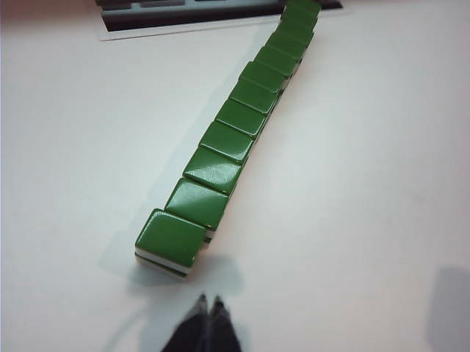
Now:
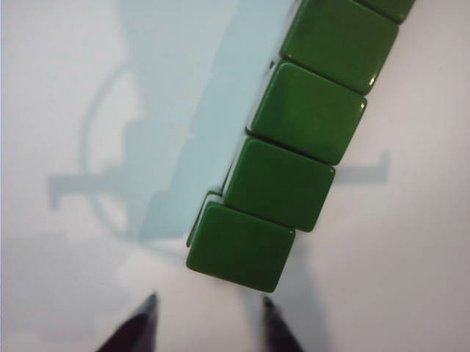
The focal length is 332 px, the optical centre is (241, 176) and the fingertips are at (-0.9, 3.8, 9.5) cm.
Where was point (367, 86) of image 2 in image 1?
[240, 159]
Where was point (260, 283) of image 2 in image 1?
[182, 259]
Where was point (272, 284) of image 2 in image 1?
[190, 259]
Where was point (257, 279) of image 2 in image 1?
[180, 256]
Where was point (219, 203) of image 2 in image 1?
[161, 210]
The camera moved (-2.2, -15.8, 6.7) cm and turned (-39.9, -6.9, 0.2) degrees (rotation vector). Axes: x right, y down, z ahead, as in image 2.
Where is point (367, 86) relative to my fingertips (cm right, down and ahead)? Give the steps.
Match in image 1: (240, 159)
Lens distortion: small
Without the rotation = (240, 159) rotated by (39.9, 6.9, -0.2) degrees = (289, -134)
Disparity in y = -134 - 86 = -220 px
Pixels from centre = -134 - 176 = -310 px
Depth = (focal length × move down - pixels from centre × move ahead) / disparity = (332 × (-15.8) - (-310) × 6.7) / (-220) = (-5245.6 - (-2077)) / (-220) = -3168.6 / (-220) = 14.4 cm
Right of the camera = (x - centre x) × depth / focal length = (367 - 241) × 14.4 / 332 = 5.5 cm
Down from the camera = (y - centre y) × depth / focal length = (86 - 176) × 14.4 / 332 = -3.9 cm
From the fingertips = (right, down, depth) - fingertips = (5.5, -3.9, 14.4) - (-0.9, 3.8, 9.5) = (6.4, -7.7, 4.9) cm
Between the fingers? no
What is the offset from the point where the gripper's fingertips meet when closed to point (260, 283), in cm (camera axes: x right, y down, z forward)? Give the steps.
Match in image 1: (182, 259)
Lens distortion: small
Without the rotation = (182, 259) rotated by (39.9, 6.9, -0.2) degrees = (221, 15)
Disparity in y = 15 - 283 = -268 px
Pixels from centre = 15 - 176 = -161 px
Depth = (focal length × move down - pixels from centre × move ahead) / disparity = (332 × (-15.8) - (-161) × 6.7) / (-268) = (-5245.6 - (-1078.7)) / (-268) = -4166.9 / (-268) = 15.5 cm
Right of the camera = (x - centre x) × depth / focal length = (260 - 241) × 15.5 / 332 = 0.9 cm
Down from the camera = (y - centre y) × depth / focal length = (283 - 176) × 15.5 / 332 = 5.0 cm
From the fingertips = (right, down, depth) - fingertips = (0.9, 5.0, 15.5) - (-0.9, 3.8, 9.5) = (1.8, 1.2, 6.0) cm
Between the fingers? no
